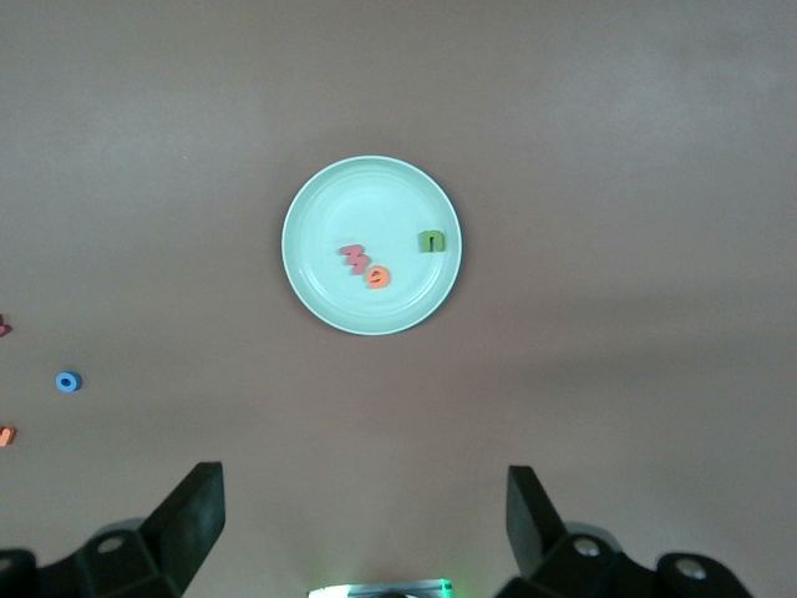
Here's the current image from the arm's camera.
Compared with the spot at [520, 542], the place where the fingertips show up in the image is higher.
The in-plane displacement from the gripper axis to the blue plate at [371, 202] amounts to 1.9 centimeters left and 12.5 centimeters up.
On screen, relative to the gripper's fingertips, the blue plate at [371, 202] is higher.
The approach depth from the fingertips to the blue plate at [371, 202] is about 39.4 centimeters.
